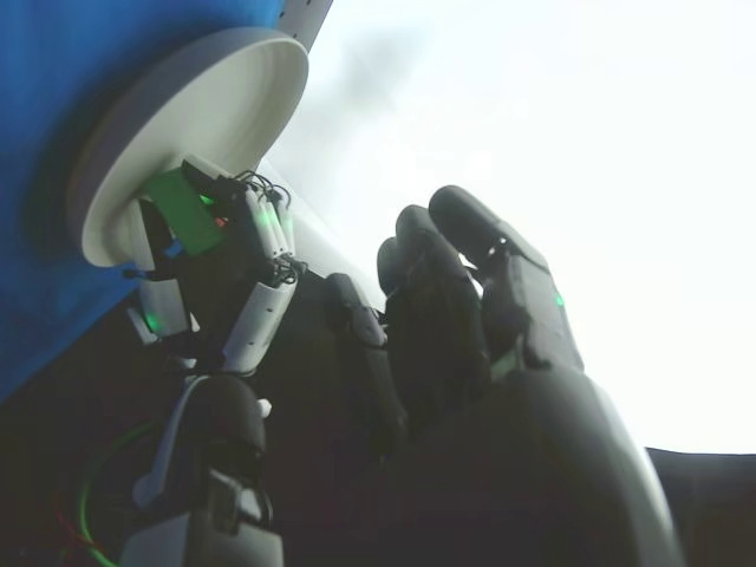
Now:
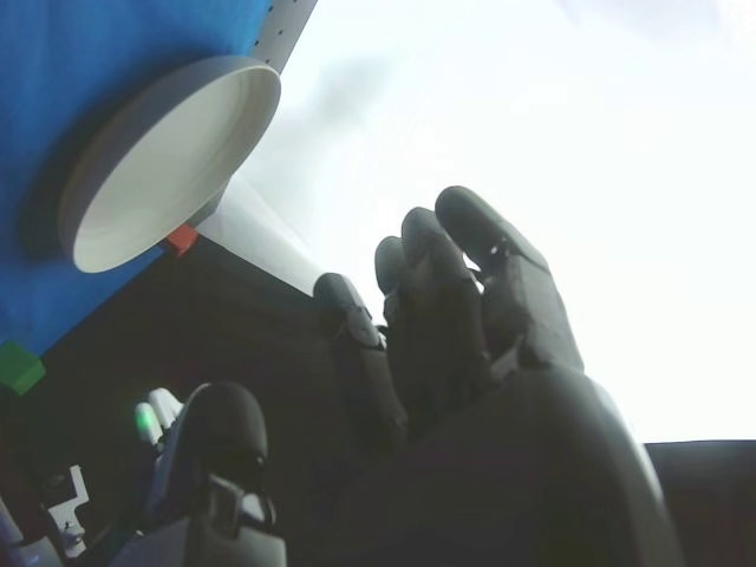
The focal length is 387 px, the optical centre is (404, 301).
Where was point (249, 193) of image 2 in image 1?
[278, 180]
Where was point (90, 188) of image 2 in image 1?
[92, 177]
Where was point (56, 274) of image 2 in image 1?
[67, 269]
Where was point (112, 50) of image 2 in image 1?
[112, 15]
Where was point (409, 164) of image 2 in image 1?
[446, 151]
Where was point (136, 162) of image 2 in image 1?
[151, 147]
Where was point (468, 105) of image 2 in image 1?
[516, 85]
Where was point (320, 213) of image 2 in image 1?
[349, 203]
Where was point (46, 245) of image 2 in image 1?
[55, 237]
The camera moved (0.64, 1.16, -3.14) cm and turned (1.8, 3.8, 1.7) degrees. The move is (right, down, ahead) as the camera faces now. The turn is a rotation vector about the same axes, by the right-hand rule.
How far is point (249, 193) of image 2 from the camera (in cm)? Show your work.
Same point in image 1: (278, 180)
Lens distortion: small
Without the rotation = (278, 180) rotated by (-1.8, -3.8, -1.7) degrees = (247, 195)
Parallax in x = 247 - 249 = -2 px, too small to triangulate
Depth ~ 51.6 cm
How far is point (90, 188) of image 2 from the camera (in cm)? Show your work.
Same point in image 1: (92, 177)
Lens distortion: small
Without the rotation = (92, 177) rotated by (-1.8, -3.8, -1.7) degrees = (47, 194)
Parallax in x = 47 - 90 = -43 px
Pixels from centre = 47 - 404 = -357 px
Depth = (focal length * move right - pixels from centre * move ahead) / parallax = (387 * 0.64 - (-357) * (-3.14)) / (-43) = (247.68 - 1120.98) / (-43) = -873.3 / (-43) = 20.3 cm
